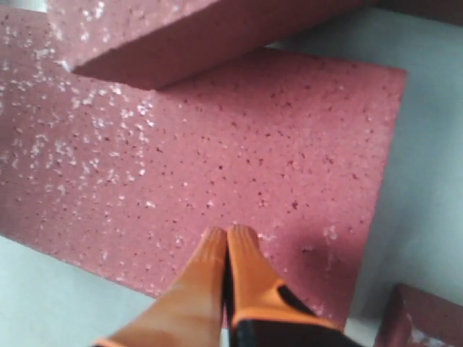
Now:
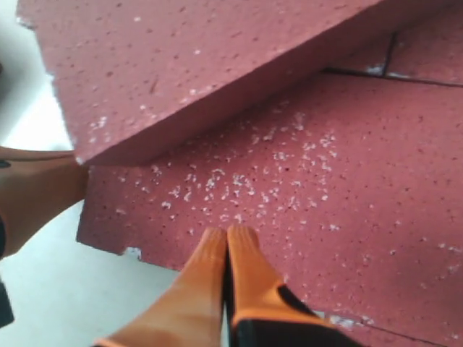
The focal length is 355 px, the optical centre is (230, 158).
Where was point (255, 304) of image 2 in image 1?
on the gripper
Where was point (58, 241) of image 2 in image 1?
hidden
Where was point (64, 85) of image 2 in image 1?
out of view
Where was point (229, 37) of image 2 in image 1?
out of view
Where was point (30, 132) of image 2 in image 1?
hidden
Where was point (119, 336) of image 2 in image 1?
on the gripper
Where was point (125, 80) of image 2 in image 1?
out of view
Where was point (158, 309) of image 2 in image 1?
on the gripper
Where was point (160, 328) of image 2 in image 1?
on the gripper
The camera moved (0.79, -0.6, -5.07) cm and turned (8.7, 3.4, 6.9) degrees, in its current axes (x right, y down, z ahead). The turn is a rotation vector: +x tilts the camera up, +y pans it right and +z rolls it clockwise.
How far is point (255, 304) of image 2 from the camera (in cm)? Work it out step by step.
Same point in image 1: it moves with the camera, so can't triangulate
Depth ≈ 7.3 cm
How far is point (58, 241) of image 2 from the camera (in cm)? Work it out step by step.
Same point in image 1: hidden, so can't triangulate
Depth ≈ 27.5 cm
